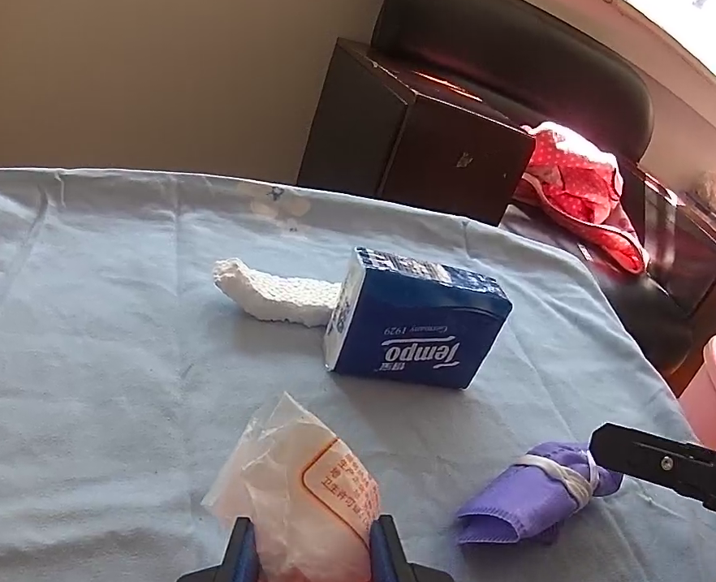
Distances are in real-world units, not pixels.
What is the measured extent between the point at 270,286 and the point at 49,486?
13.9 centimetres

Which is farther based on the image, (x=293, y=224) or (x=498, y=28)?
(x=498, y=28)

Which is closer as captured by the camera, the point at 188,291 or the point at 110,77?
the point at 188,291

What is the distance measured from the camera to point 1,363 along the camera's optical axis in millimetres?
169

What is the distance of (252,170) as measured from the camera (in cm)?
135.5

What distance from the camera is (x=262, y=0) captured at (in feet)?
3.47

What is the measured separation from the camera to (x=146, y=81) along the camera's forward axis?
3.663 feet

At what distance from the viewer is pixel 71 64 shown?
3.348 ft

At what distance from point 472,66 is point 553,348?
94.9cm

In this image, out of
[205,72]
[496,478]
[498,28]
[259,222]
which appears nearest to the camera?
[496,478]

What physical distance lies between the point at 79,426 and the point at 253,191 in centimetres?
20.3

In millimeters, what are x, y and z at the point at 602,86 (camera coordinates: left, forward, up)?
(-641, 1141, 574)

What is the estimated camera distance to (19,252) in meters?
0.23

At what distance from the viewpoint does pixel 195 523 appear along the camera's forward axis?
14.4 centimetres

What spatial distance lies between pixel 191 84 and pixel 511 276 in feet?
3.53

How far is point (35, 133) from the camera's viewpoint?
110.3 cm

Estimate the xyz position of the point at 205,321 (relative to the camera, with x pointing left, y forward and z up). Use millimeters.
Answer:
(71, 228, -13)

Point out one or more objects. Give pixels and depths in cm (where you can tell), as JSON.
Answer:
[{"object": "crumpled clear-and-orange plastic bag", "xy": [312, 506]}, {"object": "white crumpled wad", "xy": [272, 291], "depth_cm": 24.0}]
